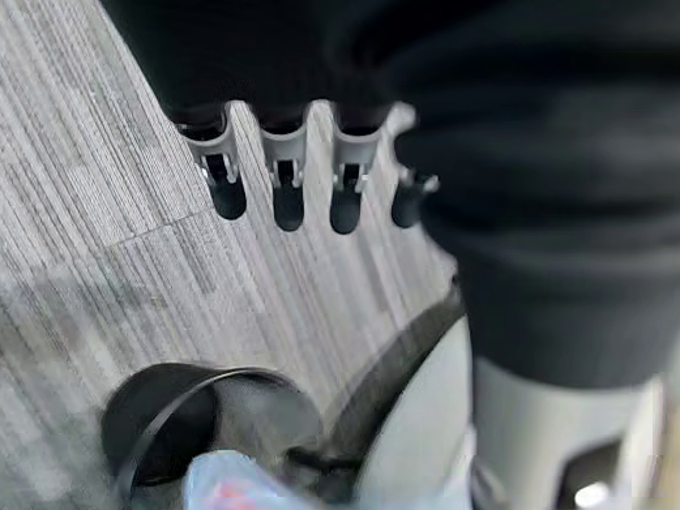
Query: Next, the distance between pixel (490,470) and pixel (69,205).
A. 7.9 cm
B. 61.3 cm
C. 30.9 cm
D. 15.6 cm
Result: B
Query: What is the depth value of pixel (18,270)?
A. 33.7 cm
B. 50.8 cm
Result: B
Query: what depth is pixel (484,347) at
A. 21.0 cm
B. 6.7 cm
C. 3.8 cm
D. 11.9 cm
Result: B
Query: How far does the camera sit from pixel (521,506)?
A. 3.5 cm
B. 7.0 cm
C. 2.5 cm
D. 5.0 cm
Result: B
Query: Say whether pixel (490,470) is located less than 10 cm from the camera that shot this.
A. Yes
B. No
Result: A
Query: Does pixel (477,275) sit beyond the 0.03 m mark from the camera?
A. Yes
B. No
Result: A
